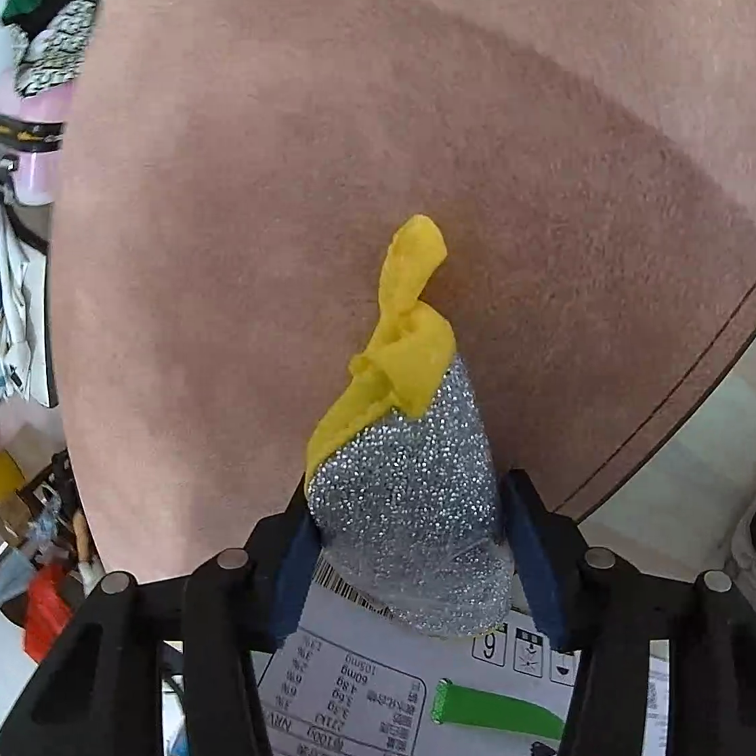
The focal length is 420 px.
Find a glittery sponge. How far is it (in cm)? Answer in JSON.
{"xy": [410, 512], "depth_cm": 8.9}
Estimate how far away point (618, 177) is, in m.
0.08
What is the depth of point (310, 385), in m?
0.12
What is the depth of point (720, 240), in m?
0.08
